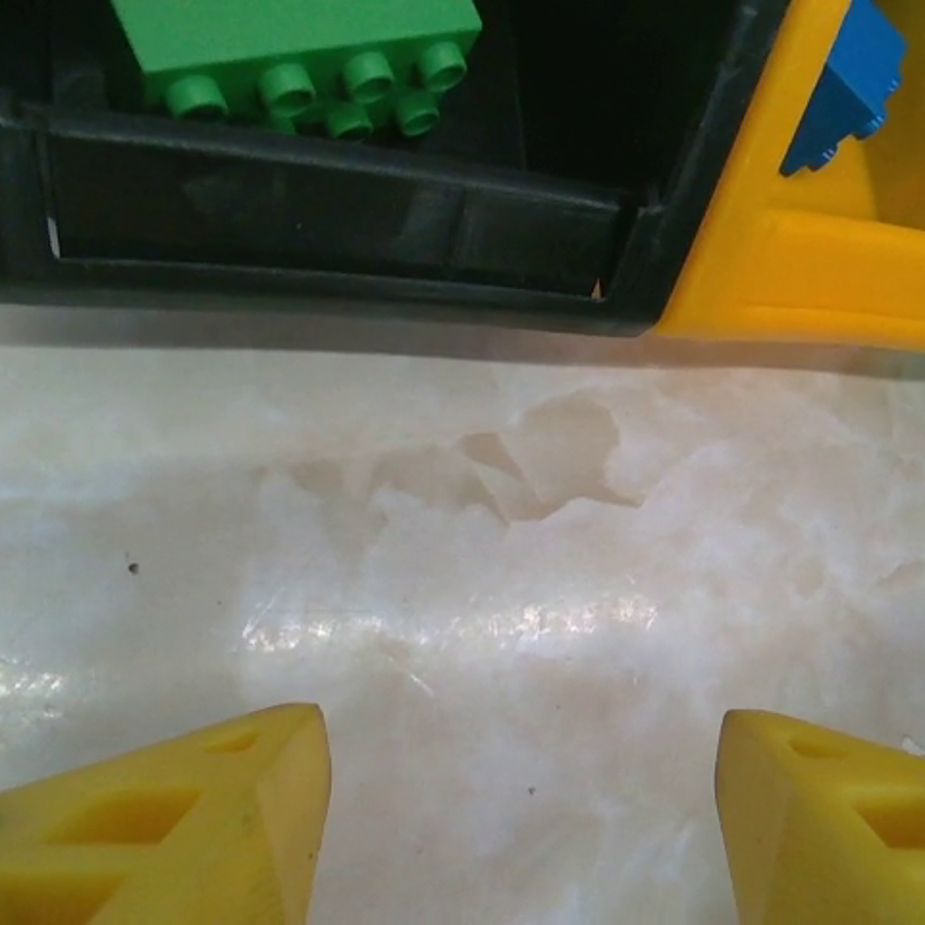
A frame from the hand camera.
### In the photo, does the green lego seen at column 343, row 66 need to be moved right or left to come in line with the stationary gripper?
right

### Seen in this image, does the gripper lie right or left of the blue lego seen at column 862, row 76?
left

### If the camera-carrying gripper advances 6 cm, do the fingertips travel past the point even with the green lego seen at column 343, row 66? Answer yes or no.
no

